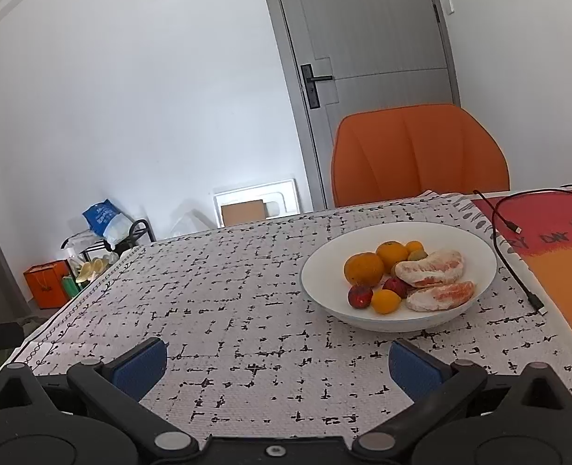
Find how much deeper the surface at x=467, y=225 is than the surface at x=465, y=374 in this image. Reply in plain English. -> The depth of the surface at x=467, y=225 minus the depth of the surface at x=465, y=374 comes out to 0.37m.
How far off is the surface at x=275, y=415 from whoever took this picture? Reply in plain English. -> The surface at x=275, y=415 sits 0.23m from the camera.
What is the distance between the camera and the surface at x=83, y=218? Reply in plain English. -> The camera is separated from the surface at x=83, y=218 by 2.06m.
